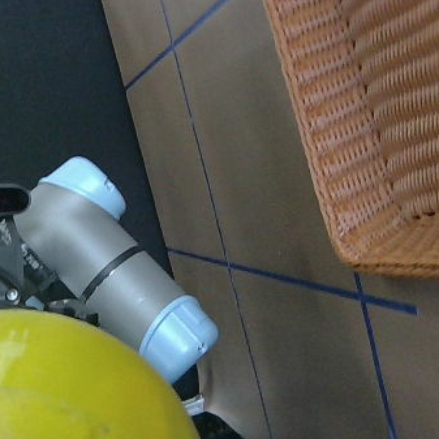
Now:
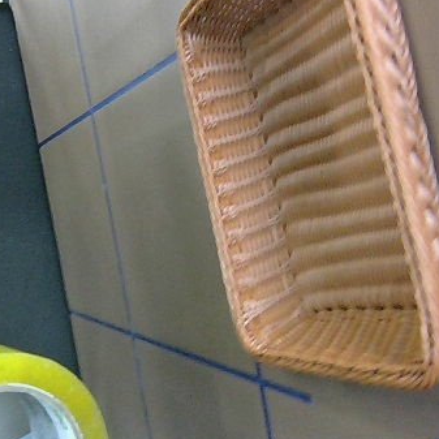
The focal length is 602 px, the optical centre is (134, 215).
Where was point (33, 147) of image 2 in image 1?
[119, 91]
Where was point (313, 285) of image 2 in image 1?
[411, 191]
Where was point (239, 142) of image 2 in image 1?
[324, 51]
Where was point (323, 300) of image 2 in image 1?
[424, 205]
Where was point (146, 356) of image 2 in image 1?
[244, 285]
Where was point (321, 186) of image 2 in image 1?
[416, 86]
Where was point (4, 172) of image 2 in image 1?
[93, 118]
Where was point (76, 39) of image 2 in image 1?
out of view
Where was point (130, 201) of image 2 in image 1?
[219, 131]
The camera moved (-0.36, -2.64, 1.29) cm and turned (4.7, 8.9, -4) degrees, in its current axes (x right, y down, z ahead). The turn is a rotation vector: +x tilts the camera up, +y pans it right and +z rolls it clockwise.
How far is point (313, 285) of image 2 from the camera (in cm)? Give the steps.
In image 1: (411, 191)
Lens distortion: small
With the camera's turn undone = (411, 191) rotated by (-4.7, -8.9, 4) degrees = (304, 256)
Disparity in y = 256 - 285 = -29 px
Pixels from centre = 256 - 215 = 41 px
Depth = (focal length * move down - pixels from centre * move ahead) / disparity = (602 * (-2.64) - 41 * 1.29) / (-29) = (-1589.28 - 52.89) / (-29) = -1642.17 / (-29) = 56.6 cm
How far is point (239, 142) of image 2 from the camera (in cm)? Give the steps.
In image 1: (324, 51)
Lens distortion: small
With the camera's turn undone = (324, 51) rotated by (-4.7, -8.9, 4) degrees = (231, 118)
Disparity in y = 118 - 142 = -24 px
Pixels from centre = 118 - 215 = -97 px
Depth = (focal length * move down - pixels from centre * move ahead) / disparity = (602 * (-2.64) - (-97) * 1.29) / (-24) = (-1589.28 - (-125.13)) / (-24) = -1464.15 / (-24) = 61.0 cm
